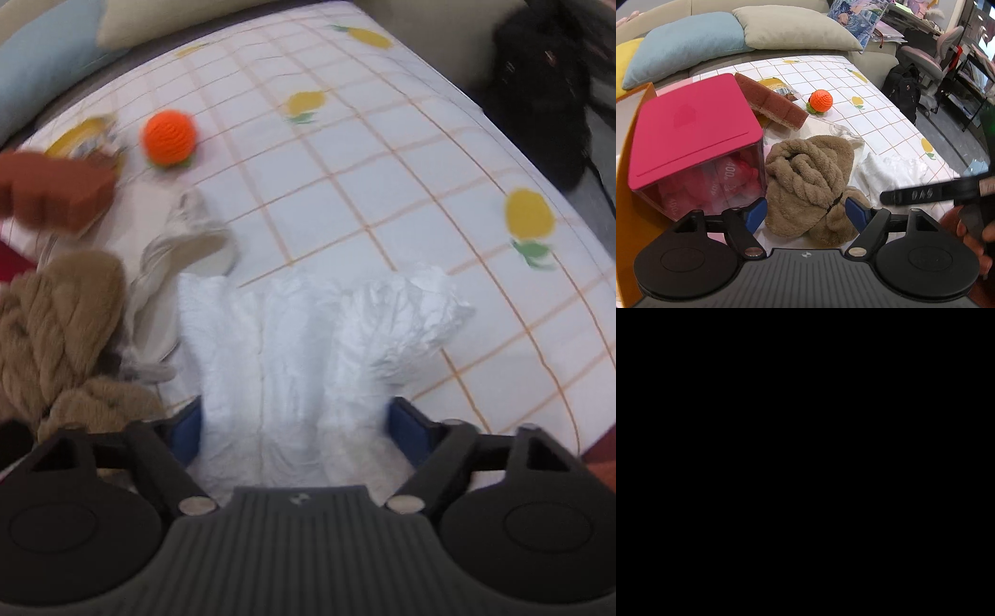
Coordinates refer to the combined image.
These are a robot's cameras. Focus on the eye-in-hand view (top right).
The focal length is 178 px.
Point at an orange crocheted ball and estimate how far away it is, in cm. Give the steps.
Location: (820, 101)
Opposite edges: (813, 92), (829, 109)
Apparent size = sqrt((829 - 813)**2 + (109 - 92)**2) = 23 px
True size ~ 4.3 cm
Distance from the camera = focal length * true size / apparent size = 178 * 4.3 / 23 = 33.3 cm
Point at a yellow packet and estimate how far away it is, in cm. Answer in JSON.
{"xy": [779, 86], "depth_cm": 29.0}
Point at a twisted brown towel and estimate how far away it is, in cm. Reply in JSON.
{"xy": [806, 170], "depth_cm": 17.7}
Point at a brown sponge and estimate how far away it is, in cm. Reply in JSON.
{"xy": [774, 102], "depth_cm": 22.4}
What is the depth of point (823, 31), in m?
0.492
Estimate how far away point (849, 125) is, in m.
0.327
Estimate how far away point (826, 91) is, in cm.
30.8
